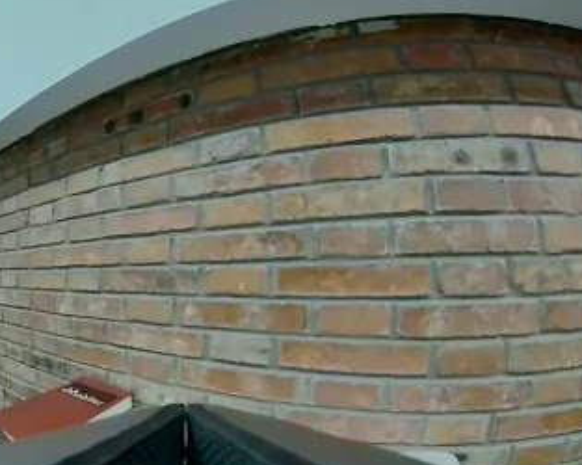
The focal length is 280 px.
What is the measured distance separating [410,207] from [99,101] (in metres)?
0.668

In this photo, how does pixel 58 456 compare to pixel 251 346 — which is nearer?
pixel 58 456

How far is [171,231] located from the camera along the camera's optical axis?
47.4 centimetres

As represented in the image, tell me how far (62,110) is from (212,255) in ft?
1.635

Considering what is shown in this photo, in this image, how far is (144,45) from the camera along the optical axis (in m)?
0.379

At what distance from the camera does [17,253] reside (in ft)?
1.754

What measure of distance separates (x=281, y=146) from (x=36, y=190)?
0.650m

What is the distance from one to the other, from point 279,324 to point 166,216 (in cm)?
27.7

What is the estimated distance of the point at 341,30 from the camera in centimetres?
46.0

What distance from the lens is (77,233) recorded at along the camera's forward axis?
0.506 metres

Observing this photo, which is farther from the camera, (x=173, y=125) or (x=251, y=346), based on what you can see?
(x=173, y=125)

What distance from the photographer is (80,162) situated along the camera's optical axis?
0.519m

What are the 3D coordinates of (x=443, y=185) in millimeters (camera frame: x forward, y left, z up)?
(423, -226, 70)

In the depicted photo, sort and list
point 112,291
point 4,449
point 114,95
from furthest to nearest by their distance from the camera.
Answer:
point 114,95, point 112,291, point 4,449

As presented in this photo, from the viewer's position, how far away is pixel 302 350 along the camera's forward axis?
1.400 feet

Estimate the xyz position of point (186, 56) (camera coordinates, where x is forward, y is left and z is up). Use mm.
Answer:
(440, 163, 319)

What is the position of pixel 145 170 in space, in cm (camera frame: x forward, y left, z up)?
(49.1, 27.3, 12.8)

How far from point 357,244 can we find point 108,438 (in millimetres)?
405

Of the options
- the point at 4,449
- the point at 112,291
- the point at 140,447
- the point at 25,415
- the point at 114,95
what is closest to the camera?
the point at 4,449

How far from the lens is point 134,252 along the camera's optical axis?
48.0cm

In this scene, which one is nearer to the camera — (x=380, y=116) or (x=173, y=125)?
(x=380, y=116)

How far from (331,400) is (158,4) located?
68.5 cm

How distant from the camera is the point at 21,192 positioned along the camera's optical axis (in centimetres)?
55.1
